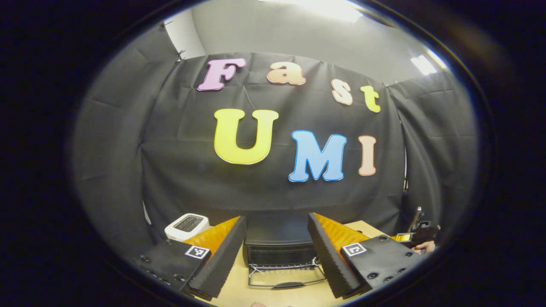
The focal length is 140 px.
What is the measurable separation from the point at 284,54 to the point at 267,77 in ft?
1.043

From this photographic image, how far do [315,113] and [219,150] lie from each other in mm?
634

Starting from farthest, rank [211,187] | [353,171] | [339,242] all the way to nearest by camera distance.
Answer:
1. [353,171]
2. [211,187]
3. [339,242]

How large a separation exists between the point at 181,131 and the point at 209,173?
34.5 cm

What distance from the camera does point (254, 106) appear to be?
75.5 centimetres

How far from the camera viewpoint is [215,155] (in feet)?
2.275

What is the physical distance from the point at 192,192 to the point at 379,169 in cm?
130.7

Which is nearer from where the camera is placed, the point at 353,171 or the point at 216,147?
the point at 216,147

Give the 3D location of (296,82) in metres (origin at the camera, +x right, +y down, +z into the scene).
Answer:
(0.154, -0.587, 0.793)

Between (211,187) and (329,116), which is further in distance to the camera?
(329,116)

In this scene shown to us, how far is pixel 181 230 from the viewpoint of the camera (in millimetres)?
364

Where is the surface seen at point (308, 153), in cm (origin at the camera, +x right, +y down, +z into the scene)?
(19.8, -2.6, 76.5)

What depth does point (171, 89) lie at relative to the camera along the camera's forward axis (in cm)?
67.5

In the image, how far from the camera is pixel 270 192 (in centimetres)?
72.0

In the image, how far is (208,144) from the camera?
0.694 meters

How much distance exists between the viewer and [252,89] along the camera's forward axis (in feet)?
2.495

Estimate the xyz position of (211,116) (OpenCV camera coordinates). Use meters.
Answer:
(-0.367, -0.275, 0.712)

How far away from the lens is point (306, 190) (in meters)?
0.746

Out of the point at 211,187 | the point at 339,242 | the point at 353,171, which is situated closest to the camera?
the point at 339,242

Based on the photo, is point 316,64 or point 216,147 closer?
point 216,147

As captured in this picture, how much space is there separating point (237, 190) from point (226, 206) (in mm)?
132

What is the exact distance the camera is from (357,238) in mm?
73

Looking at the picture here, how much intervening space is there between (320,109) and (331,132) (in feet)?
0.604
